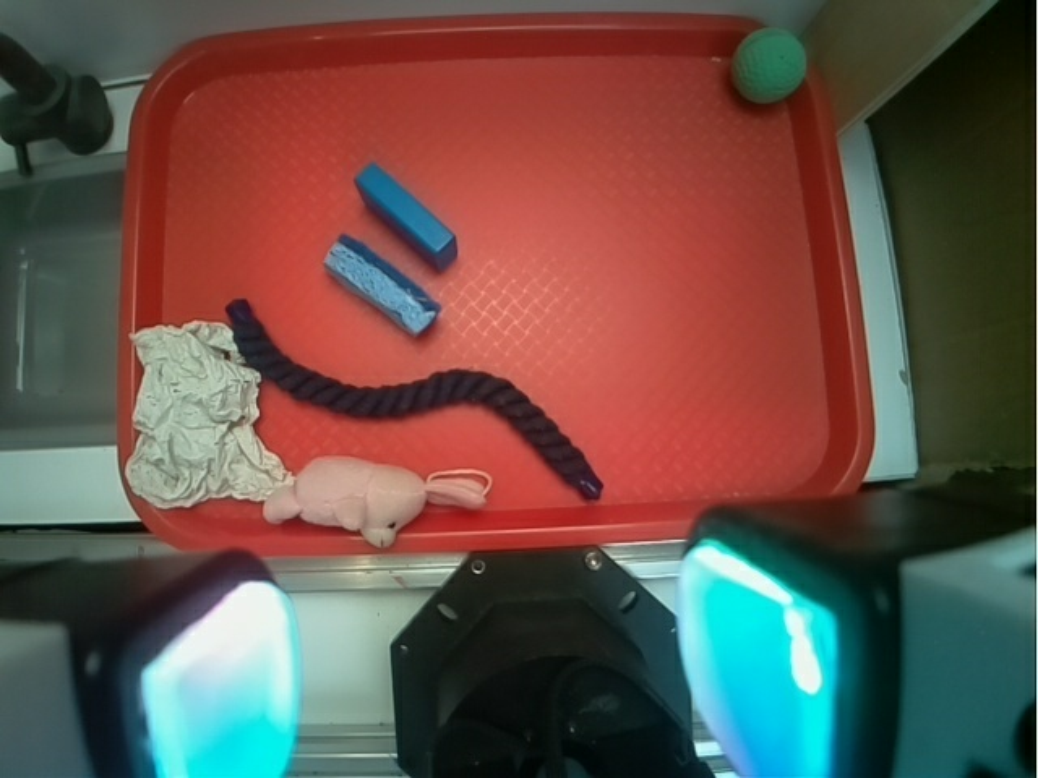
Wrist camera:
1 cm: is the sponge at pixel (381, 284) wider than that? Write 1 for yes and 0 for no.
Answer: 1
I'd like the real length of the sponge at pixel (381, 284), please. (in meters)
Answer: 0.068 m.
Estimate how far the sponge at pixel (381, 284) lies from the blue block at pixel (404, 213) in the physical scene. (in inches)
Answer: 1.6 in.
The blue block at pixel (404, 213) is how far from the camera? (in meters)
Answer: 0.282 m.
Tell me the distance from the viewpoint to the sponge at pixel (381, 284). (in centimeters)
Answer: 28.2 cm.
